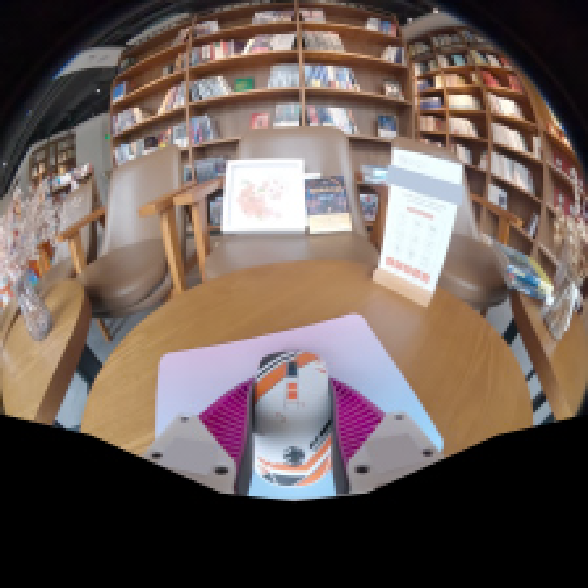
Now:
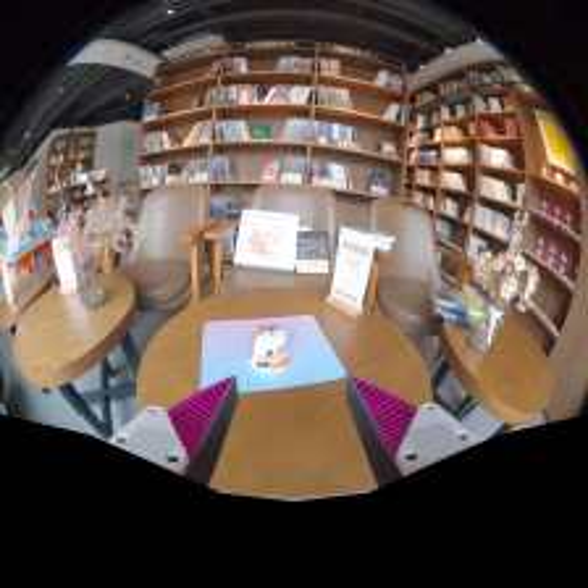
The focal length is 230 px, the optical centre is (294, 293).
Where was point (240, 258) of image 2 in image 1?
[230, 224]
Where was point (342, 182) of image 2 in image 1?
[346, 126]
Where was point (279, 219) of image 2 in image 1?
[277, 166]
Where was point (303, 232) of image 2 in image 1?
[310, 180]
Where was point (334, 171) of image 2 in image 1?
[335, 116]
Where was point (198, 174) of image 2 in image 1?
[177, 141]
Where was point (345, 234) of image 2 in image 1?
[402, 162]
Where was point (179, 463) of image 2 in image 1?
on the gripper
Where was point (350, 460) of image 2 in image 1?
out of view
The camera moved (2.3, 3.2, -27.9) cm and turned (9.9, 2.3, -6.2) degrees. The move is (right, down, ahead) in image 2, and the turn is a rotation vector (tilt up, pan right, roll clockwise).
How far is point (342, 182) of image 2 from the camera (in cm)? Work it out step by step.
Same point in image 1: (346, 126)
Lens distortion: too large to triangulate
Depth by eye ≈ 176.9 cm
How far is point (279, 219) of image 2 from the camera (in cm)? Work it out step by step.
Same point in image 1: (277, 166)
Lens distortion: too large to triangulate
Depth by eye ≈ 108.9 cm
